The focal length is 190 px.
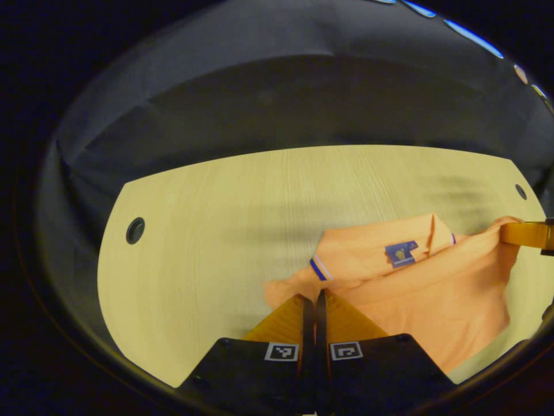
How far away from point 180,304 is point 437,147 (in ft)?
1.926

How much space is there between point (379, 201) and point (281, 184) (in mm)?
147

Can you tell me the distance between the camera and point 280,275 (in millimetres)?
195

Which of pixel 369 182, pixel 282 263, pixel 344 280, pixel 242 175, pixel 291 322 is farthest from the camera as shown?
pixel 242 175

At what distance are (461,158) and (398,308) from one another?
15.69 inches

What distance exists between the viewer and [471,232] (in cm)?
15.3

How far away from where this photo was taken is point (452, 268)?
0.432 feet

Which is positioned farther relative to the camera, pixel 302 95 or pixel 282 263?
pixel 302 95

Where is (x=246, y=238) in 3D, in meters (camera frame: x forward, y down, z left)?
(0.235, 0.045, 0.041)

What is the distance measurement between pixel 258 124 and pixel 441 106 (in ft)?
1.212

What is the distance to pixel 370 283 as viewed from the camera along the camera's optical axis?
156 millimetres

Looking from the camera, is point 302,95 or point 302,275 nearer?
point 302,275

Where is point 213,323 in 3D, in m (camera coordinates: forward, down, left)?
(0.174, 0.154, 0.087)

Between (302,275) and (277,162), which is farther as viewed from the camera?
(277,162)

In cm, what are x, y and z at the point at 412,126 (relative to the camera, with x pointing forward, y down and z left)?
(25.9, -19.2, -25.8)

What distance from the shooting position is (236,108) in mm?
280

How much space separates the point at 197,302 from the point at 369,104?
0.433 metres

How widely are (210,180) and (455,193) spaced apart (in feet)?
1.429

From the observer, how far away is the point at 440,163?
0.802 feet

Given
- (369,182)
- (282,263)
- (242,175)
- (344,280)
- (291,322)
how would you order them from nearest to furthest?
(291,322) → (344,280) → (282,263) → (369,182) → (242,175)

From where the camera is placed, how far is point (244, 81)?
0.228 m

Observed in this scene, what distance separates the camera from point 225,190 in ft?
0.975

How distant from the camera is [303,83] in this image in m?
0.229
